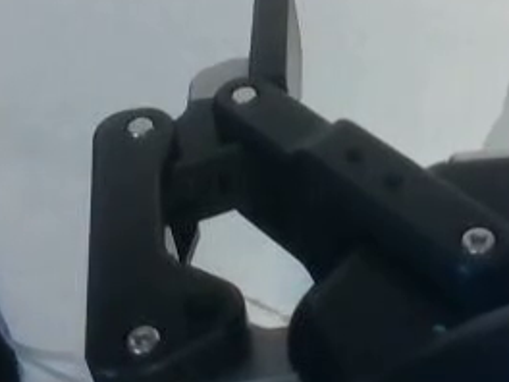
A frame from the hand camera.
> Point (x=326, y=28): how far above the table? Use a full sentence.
Point (x=326, y=28) is 0.000 meters above the table.
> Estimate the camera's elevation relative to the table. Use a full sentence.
The camera is 0.528 meters above the table.
